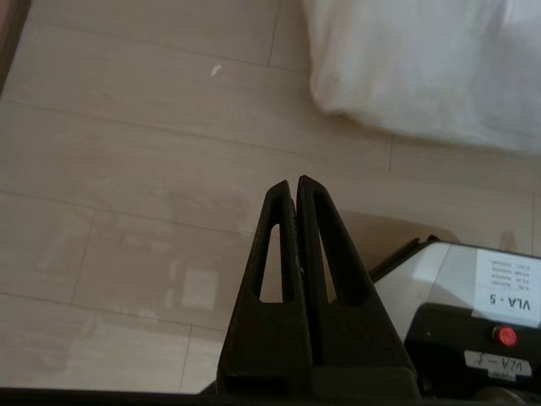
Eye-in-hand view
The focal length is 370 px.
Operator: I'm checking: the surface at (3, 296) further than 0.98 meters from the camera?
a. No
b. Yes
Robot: a
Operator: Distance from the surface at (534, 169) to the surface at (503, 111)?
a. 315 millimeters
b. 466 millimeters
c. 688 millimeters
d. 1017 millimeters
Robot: b
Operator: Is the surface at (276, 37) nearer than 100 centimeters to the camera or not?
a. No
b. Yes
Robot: b
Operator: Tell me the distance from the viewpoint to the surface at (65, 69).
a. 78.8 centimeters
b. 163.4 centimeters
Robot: a
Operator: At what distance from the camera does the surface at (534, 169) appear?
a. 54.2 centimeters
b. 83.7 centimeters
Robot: b
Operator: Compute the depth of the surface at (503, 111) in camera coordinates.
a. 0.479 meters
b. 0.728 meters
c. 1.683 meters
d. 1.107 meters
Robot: a
